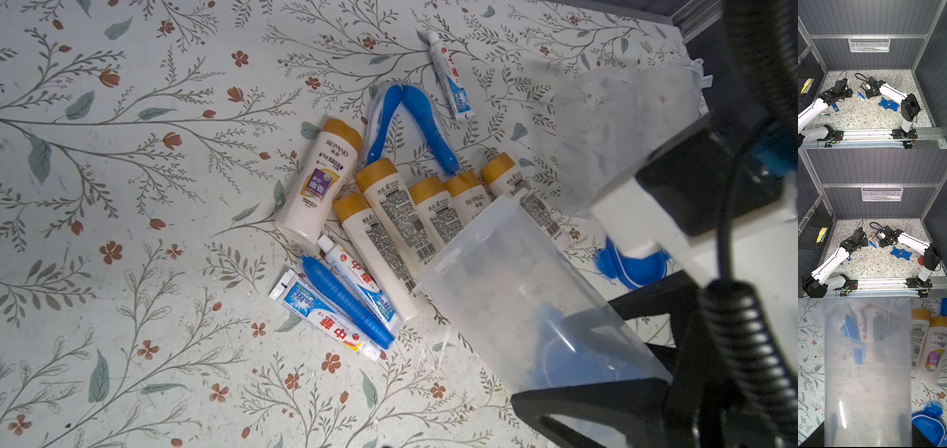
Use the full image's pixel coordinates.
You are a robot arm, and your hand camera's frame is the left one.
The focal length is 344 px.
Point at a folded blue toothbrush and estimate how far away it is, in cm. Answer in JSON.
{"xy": [347, 304], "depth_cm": 29.6}
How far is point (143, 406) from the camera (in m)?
0.26
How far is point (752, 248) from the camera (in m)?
0.11
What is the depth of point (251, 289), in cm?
29.7
